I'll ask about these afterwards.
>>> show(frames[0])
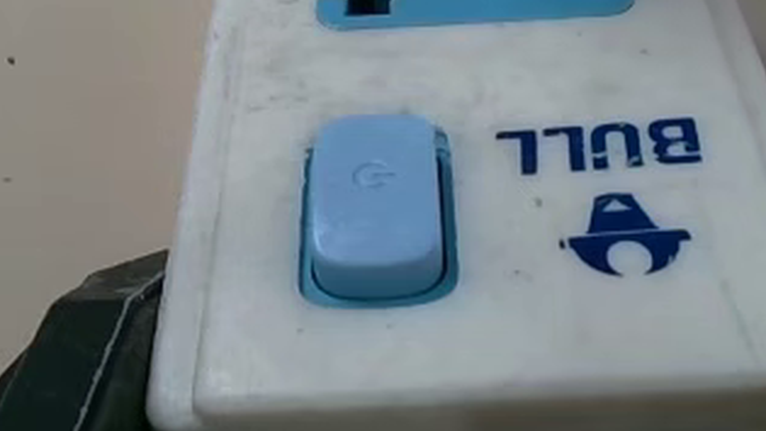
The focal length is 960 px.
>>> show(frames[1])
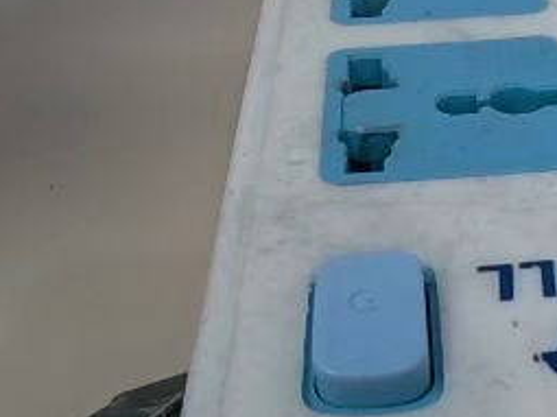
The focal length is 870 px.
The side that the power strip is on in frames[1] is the right.
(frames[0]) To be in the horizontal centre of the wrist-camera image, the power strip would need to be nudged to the left.
